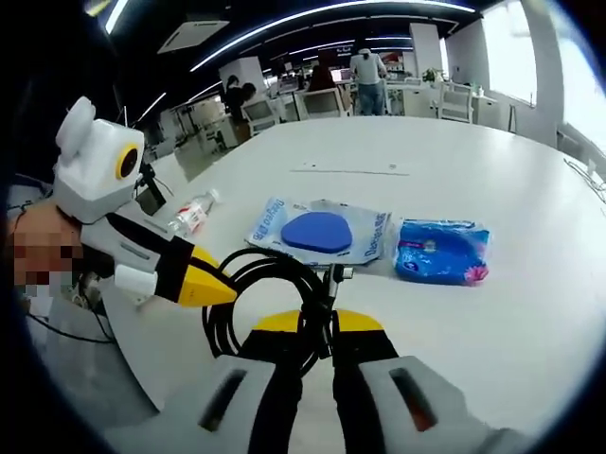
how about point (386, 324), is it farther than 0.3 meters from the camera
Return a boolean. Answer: False
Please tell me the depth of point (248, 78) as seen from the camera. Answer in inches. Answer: That's 164.3 inches.
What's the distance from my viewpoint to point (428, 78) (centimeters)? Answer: Estimated at 223.4 centimeters.
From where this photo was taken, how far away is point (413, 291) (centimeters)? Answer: Its depth is about 20.1 centimeters.
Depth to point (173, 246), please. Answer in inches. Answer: It's about 5.3 inches away.
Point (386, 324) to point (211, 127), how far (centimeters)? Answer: It's about 499.9 centimeters.
